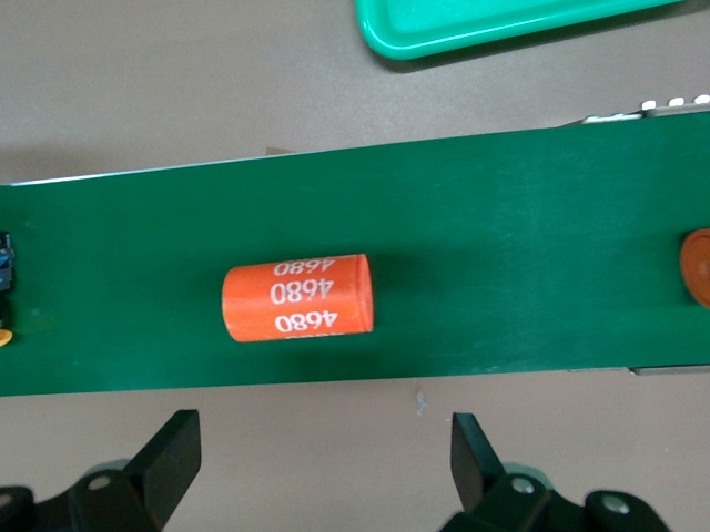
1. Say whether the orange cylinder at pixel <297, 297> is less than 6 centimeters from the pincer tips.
no
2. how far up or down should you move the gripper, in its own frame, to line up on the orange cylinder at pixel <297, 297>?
3.6 centimeters up
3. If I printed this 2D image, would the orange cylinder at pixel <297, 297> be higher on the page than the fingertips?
yes
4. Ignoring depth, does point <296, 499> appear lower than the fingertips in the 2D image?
yes
